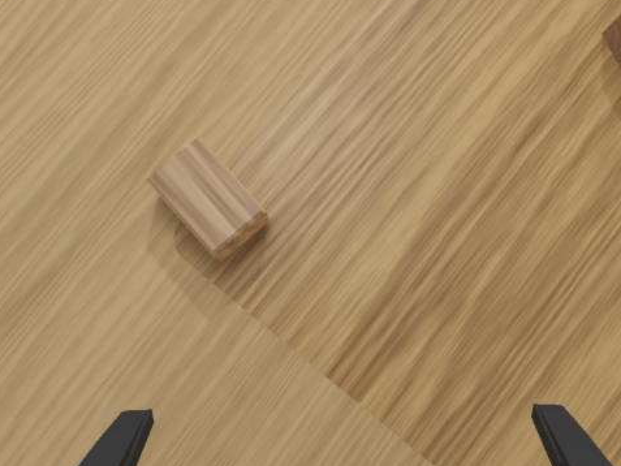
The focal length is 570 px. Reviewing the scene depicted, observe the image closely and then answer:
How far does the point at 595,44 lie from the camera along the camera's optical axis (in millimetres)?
278

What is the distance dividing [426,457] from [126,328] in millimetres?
142

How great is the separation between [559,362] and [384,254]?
93 mm

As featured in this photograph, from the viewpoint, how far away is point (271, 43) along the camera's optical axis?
278mm

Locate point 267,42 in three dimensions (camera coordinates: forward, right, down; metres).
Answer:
(0.278, -0.021, -0.092)

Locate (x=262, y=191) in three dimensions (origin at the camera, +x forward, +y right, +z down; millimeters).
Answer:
(266, -22, -19)

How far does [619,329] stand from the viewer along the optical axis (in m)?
0.26

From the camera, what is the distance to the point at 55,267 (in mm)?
261

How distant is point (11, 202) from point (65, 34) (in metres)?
0.08

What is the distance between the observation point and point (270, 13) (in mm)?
280

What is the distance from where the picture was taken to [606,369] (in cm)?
25.3

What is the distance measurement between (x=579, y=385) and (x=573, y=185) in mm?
93

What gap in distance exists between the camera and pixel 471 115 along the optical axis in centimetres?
27.2

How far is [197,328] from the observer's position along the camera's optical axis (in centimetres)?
25.6

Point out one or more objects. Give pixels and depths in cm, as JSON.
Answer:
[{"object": "block", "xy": [208, 199], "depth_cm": 24.1}]
